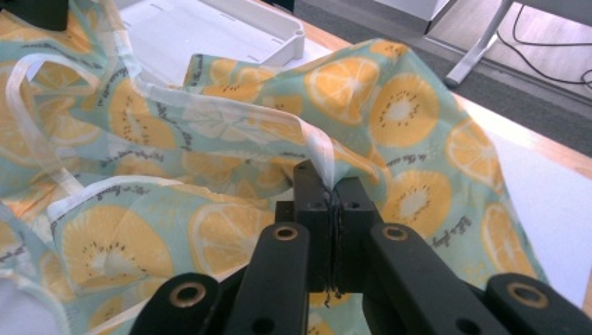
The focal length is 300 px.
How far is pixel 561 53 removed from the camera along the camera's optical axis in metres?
1.566

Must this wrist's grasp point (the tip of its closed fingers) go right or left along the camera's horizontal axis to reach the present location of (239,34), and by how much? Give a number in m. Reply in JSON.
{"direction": "left", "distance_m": 0.097}

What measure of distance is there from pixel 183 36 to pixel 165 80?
4.01 inches

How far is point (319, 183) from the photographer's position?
97mm

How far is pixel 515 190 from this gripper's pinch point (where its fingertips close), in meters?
0.320

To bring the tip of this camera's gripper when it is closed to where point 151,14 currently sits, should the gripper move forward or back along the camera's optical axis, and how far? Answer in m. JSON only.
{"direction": "forward", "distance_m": 0.393}

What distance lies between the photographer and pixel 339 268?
82 mm

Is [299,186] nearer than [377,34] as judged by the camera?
Yes

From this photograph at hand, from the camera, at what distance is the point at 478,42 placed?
4.991 ft

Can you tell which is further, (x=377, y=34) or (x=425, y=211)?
(x=377, y=34)

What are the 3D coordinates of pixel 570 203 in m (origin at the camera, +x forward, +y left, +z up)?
(0.324, -0.296, -0.039)

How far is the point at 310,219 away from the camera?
3.15 inches

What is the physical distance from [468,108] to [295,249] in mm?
450

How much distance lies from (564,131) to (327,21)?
122.8 cm

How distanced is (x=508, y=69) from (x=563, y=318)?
6.001ft

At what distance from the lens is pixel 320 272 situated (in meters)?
0.081

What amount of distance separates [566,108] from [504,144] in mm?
1381

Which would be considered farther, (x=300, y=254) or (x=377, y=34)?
(x=377, y=34)

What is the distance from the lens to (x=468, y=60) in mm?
1452

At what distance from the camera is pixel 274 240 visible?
6.9cm

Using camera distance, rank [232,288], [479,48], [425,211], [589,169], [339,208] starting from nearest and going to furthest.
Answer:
[232,288], [339,208], [425,211], [589,169], [479,48]

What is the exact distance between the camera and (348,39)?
1.584 meters

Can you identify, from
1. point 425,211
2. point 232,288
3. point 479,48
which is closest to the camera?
point 232,288

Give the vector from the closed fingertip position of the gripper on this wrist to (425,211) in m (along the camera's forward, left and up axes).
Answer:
(0.045, -0.058, -0.016)

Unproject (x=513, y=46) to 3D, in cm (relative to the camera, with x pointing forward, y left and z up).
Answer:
(158.5, -114.6, 63.4)

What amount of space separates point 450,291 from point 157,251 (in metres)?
0.120

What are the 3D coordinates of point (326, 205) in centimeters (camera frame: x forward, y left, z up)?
(8.3, -0.8, -1.1)
